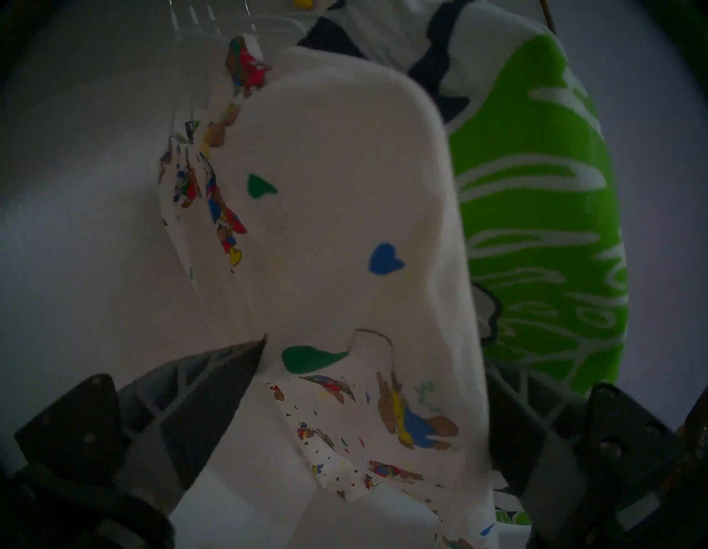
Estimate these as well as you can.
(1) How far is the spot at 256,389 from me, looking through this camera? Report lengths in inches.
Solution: about 22.1 in
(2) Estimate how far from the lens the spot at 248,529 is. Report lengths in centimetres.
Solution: about 47.9 cm
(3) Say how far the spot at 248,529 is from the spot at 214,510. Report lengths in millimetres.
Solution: about 127 mm
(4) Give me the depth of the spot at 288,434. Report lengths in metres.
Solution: about 0.634 m
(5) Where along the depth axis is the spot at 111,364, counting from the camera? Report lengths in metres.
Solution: about 0.308 m
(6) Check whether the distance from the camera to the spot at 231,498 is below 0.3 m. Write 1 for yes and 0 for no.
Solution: 0
